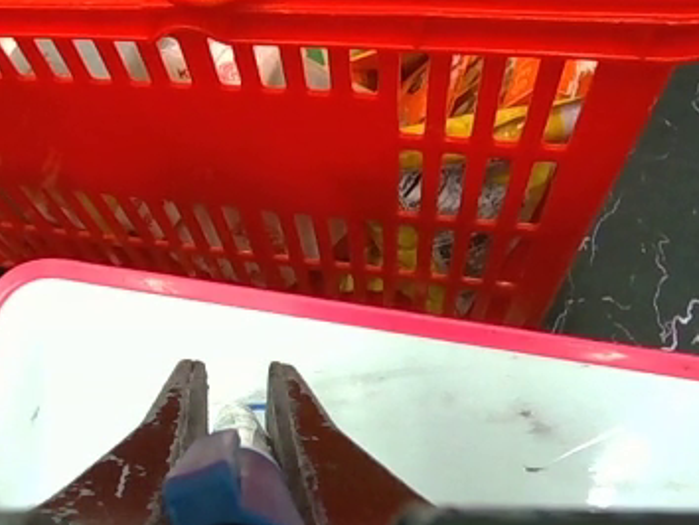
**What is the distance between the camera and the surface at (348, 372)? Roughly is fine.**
21 centimetres

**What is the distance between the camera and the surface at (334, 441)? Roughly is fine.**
10 centimetres

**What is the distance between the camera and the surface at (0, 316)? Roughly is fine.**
22 centimetres

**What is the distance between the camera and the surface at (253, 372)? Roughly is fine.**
21 centimetres

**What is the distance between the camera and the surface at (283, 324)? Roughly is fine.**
21 centimetres

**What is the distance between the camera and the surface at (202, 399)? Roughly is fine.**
13 centimetres

